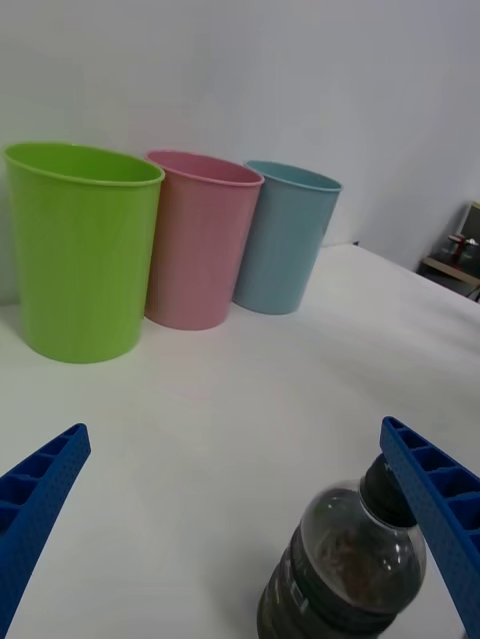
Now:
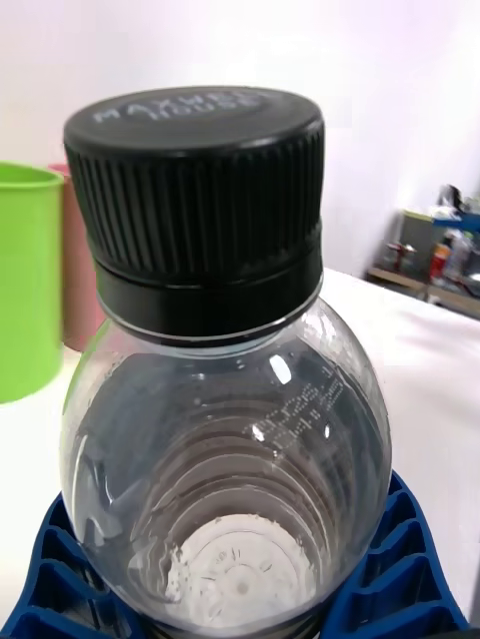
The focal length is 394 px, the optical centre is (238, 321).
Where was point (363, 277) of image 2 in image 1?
[417, 267]
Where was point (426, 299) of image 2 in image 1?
[478, 296]
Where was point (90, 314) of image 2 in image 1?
[170, 293]
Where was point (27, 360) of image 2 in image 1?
[121, 331]
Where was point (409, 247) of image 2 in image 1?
[471, 240]
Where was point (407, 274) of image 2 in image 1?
[464, 268]
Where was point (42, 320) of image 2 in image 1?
[136, 299]
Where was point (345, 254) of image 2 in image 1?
[403, 243]
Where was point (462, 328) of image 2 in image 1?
out of view
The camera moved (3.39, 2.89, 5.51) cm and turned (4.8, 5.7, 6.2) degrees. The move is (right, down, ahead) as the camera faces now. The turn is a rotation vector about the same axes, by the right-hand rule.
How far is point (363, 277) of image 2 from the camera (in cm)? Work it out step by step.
Same point in image 1: (417, 267)
Lens distortion: small
Corrected for the turn = (417, 267) rotated by (-4.8, -5.7, -6.2) degrees = (366, 286)
Disparity in y = 286 - 277 = 9 px, too small to triangulate
Depth by eye ≈ 166.9 cm
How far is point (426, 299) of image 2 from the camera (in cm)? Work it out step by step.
Same point in image 1: (478, 296)
Lens distortion: small
Corrected for the turn = (478, 296) rotated by (-4.8, -5.7, -6.2) degrees = (424, 307)
Disparity in y = 307 - 299 = 8 px, too small to triangulate
Depth by eye ≈ 156.3 cm
